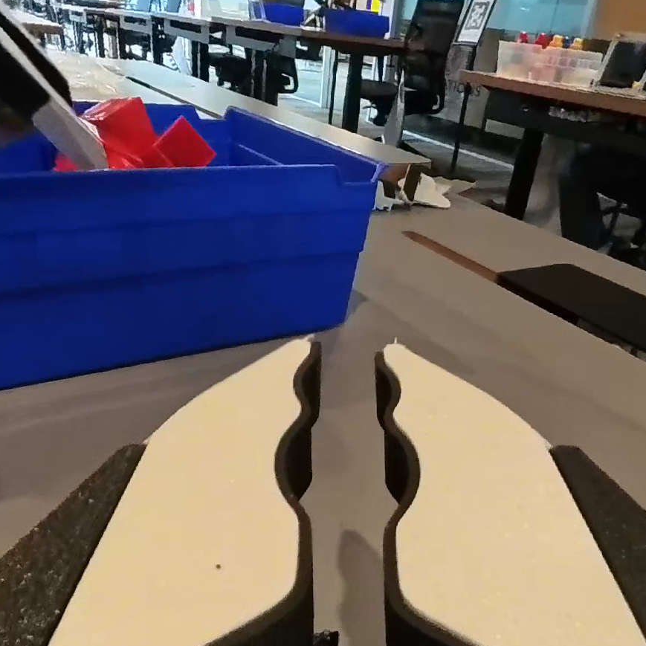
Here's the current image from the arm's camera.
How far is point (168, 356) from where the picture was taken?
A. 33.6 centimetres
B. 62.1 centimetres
A. 33.6 centimetres
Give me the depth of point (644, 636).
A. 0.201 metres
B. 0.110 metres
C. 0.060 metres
C. 0.060 metres
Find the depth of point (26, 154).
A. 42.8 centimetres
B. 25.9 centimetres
A. 42.8 centimetres
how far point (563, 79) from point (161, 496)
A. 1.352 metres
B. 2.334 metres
B. 2.334 metres
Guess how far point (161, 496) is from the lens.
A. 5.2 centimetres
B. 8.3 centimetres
B. 8.3 centimetres
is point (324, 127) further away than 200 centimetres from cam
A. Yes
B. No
B. No
